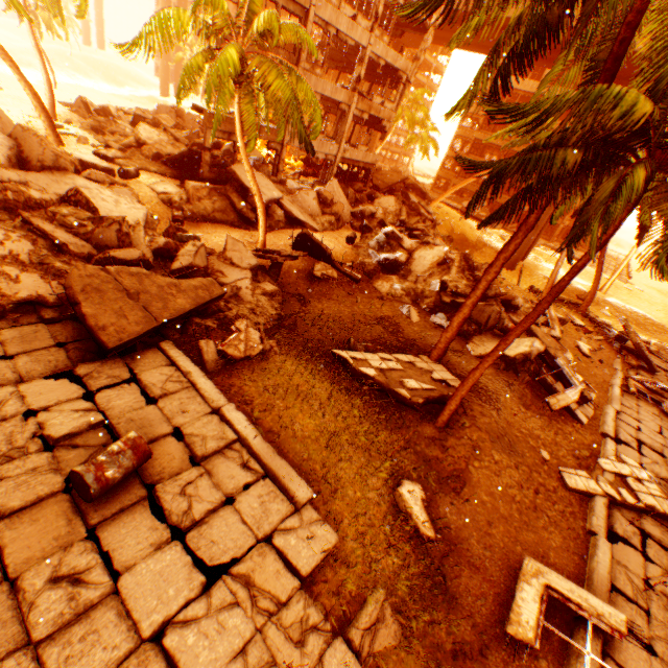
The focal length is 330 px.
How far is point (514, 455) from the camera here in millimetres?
9719

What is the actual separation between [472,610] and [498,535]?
182 cm

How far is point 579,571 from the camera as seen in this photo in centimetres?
740

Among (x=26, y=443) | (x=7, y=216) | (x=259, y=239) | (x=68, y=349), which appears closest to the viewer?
(x=26, y=443)

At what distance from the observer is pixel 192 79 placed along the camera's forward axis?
10984 millimetres

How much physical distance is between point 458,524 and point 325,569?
12.4ft

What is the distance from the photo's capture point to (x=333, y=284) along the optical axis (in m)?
14.4

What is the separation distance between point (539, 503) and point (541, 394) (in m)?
5.61

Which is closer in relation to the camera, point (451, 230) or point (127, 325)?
point (127, 325)

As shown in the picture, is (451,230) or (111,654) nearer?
(111,654)

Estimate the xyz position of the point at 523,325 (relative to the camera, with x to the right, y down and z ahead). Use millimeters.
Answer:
(4389, -206, 7738)

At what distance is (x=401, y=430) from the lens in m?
8.91

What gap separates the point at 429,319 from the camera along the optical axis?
14.7 m

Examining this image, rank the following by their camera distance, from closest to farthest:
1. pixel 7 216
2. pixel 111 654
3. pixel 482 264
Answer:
pixel 111 654, pixel 7 216, pixel 482 264

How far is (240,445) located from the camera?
640 cm

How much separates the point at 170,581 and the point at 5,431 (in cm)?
364

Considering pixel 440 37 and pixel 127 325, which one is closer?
pixel 127 325

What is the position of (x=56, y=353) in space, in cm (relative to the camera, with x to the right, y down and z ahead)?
(-584, 41, 704)

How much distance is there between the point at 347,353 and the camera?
35.7 ft

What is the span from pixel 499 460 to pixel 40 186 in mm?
16389

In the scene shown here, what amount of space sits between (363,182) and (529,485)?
25.4 m

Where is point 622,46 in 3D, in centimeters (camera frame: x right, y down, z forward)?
(530, -528, 614)

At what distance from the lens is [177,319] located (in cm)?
848
